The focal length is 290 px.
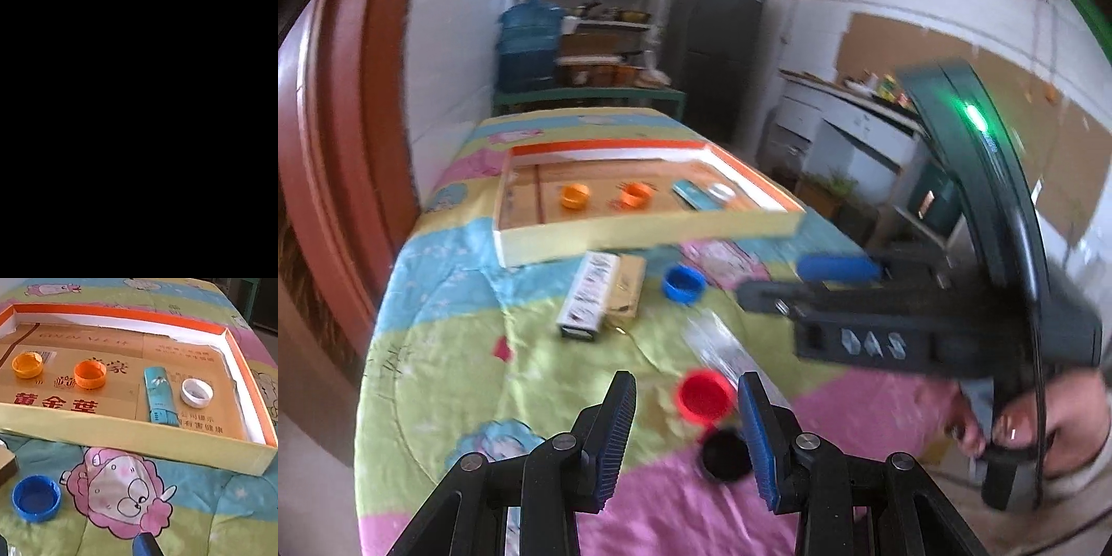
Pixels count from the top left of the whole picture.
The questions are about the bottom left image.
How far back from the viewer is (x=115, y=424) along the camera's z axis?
0.200 metres

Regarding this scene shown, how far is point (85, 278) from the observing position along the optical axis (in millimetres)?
642

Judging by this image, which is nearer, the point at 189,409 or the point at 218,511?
the point at 218,511

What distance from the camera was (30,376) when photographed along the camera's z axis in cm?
26.9

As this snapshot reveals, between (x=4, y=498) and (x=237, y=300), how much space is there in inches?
105.59

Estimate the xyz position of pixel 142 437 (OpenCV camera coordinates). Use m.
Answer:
(0.002, 0.014, 0.206)

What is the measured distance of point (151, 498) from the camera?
0.629ft

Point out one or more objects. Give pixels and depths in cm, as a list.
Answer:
- teal packet (158, 396): 25.5 cm
- blue cap (37, 498): 17.3 cm
- white cap (197, 392): 28.6 cm
- shallow cardboard tray (262, 455): 20.7 cm

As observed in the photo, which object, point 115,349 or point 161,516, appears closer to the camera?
point 161,516

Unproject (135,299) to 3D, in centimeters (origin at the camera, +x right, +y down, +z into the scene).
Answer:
(0.3, -22.2, 52.0)

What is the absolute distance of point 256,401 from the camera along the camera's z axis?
26.0cm

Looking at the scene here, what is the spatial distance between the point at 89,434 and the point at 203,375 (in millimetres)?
165

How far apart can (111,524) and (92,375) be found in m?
0.156

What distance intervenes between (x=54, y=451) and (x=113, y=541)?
3.30 inches

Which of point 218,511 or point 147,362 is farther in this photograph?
point 147,362

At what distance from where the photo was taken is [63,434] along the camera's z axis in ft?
0.691

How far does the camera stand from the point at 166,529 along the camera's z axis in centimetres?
17.5

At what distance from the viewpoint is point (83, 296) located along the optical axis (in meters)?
0.517
